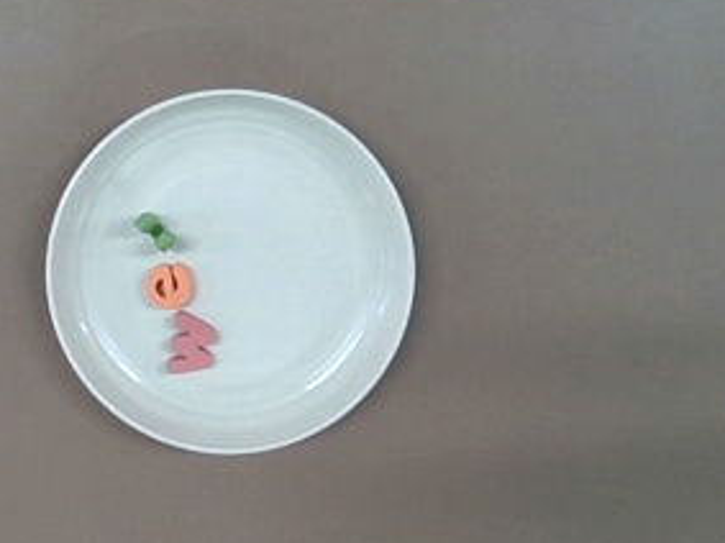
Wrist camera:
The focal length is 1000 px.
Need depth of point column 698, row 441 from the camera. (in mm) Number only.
605

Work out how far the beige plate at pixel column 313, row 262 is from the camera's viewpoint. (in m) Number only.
0.554

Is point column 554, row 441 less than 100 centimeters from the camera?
Yes

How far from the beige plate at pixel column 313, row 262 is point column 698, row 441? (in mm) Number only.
246

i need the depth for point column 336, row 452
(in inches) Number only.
22.7

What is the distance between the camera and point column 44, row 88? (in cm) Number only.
52.4

